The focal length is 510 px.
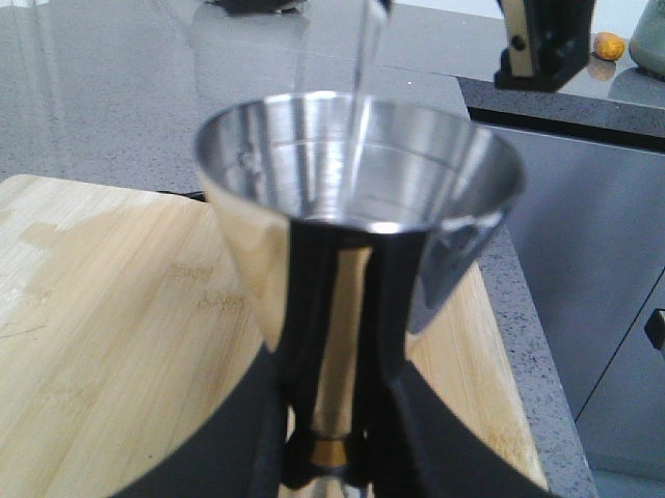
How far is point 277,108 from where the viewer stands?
13.2 centimetres

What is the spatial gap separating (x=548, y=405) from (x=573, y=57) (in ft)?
0.526

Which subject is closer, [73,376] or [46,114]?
[73,376]

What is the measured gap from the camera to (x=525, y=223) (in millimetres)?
815

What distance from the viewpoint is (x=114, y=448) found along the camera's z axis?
6.71 inches

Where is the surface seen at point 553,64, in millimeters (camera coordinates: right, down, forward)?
(59, -44, 140)

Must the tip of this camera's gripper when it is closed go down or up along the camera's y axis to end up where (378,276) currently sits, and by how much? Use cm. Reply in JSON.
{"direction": "up", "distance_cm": 2.6}

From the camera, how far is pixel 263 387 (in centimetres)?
8.3

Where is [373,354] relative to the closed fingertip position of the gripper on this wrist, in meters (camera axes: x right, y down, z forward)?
(0.007, -0.013, -0.037)

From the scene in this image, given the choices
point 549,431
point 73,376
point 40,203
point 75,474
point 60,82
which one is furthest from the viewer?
point 60,82

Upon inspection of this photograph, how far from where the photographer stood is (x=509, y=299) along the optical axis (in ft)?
0.969

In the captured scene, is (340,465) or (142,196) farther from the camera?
(142,196)

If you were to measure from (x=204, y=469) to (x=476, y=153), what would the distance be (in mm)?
95

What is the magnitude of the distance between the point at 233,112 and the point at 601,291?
0.890 meters

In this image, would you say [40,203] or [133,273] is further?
[40,203]

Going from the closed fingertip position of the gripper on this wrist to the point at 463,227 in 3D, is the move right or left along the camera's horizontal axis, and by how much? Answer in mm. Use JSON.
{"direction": "right", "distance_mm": 20}

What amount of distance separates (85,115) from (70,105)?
28 mm

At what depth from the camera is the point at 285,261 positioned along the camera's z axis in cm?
7.1

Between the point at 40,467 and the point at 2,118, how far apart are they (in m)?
0.345

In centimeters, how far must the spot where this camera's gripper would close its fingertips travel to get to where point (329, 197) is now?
4.9

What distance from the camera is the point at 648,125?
718 mm

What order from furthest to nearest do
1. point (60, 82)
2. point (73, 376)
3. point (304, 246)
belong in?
point (60, 82) → point (73, 376) → point (304, 246)

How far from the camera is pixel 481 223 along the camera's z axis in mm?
85

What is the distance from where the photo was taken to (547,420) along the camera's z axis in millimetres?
226

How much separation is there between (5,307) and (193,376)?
8.9 cm

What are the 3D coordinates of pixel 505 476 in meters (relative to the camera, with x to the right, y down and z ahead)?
(0.021, 0.030, 0.062)

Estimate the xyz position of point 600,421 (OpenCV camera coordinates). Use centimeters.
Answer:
(53.0, 38.5, 102.8)
